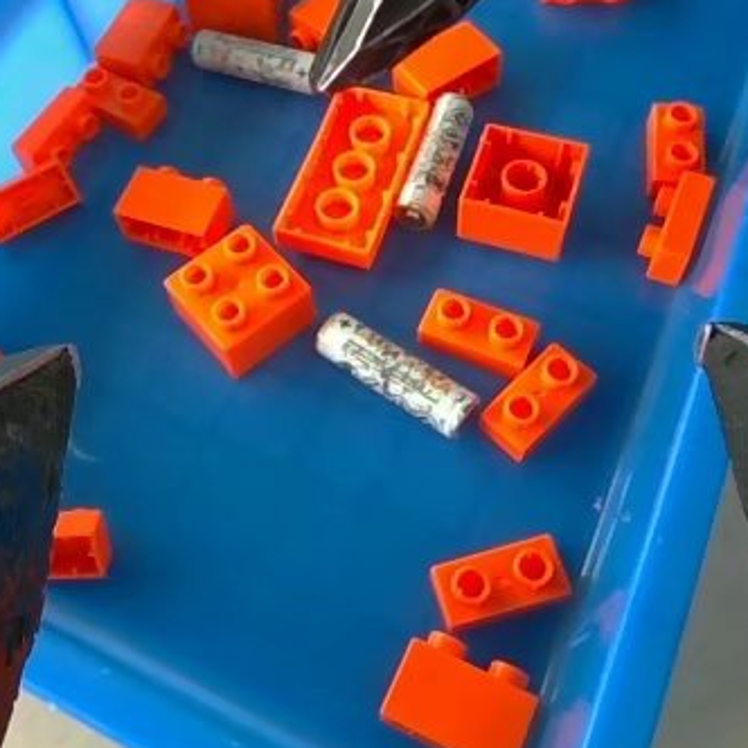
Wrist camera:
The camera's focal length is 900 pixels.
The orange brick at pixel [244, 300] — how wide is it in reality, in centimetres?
3.0 centimetres
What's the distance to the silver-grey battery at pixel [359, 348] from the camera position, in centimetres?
23.6 centimetres
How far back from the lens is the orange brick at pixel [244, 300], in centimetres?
24.2 centimetres
